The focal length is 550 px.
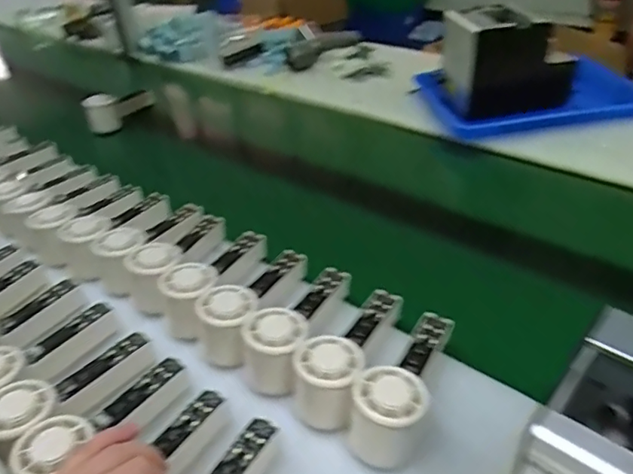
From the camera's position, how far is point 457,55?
88.7 centimetres

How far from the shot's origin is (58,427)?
1.349ft

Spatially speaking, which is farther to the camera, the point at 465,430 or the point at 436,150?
the point at 436,150

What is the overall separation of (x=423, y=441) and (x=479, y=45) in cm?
63.8

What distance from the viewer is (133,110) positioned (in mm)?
1020

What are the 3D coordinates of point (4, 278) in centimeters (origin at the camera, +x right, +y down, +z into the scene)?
(-34.4, 4.6, 60.2)

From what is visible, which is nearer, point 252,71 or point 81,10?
point 252,71

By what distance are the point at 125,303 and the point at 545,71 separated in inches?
29.20

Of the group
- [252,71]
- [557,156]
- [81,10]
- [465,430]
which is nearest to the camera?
[465,430]

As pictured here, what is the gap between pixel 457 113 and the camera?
91.6cm

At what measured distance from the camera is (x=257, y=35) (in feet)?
4.23

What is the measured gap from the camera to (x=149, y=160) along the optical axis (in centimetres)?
114.5

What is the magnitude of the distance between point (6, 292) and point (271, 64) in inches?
31.19

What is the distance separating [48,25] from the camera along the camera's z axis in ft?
5.05

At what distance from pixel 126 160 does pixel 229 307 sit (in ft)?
2.28

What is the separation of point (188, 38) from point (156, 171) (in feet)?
1.08

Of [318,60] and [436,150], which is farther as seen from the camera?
[318,60]

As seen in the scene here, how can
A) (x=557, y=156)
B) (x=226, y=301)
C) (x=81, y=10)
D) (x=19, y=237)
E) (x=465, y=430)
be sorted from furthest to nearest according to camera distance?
(x=81, y=10) > (x=557, y=156) > (x=19, y=237) > (x=226, y=301) > (x=465, y=430)

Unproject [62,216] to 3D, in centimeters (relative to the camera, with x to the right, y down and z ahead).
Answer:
(-30.2, -2.5, 65.0)

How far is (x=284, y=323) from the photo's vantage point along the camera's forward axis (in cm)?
47.9

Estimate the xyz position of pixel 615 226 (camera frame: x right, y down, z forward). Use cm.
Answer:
(46.0, -1.6, 84.0)

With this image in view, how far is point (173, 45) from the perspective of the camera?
4.175 feet

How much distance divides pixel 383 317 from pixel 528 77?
0.58 metres
